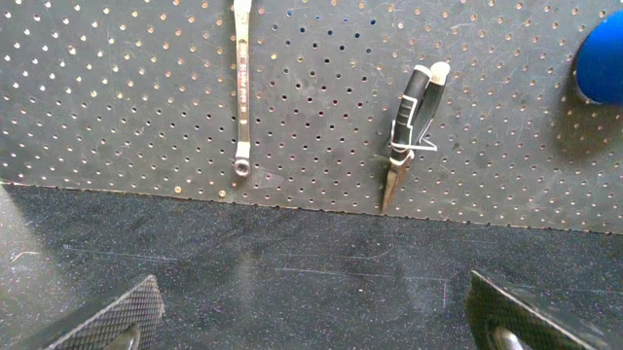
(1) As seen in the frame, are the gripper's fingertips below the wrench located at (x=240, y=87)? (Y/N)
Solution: Y.
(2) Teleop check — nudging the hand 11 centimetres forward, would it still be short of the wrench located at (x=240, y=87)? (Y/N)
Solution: Y.
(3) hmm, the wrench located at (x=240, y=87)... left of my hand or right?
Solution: Left.
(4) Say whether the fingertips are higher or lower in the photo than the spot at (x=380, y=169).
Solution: Lower.
